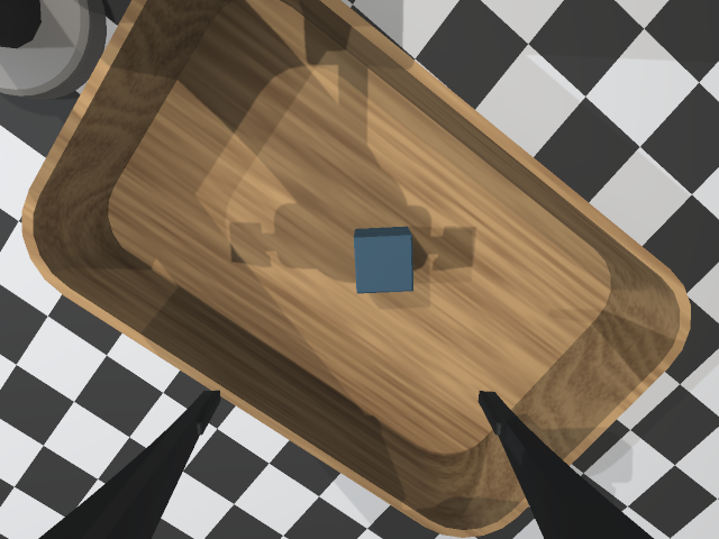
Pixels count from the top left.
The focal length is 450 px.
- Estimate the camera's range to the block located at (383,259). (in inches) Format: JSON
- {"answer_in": 10.2}
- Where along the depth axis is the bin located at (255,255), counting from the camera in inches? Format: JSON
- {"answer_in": 11.6}
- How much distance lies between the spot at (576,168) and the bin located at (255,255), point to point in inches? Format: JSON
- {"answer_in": 8.3}
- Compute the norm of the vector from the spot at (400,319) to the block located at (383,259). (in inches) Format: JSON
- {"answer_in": 2.4}
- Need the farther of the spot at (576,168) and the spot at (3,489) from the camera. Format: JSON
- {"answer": "spot at (3,489)"}
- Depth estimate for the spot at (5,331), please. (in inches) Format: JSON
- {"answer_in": 12.3}
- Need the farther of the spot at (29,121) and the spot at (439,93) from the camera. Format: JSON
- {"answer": "spot at (29,121)"}
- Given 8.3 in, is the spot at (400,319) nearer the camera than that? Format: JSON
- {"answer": false}
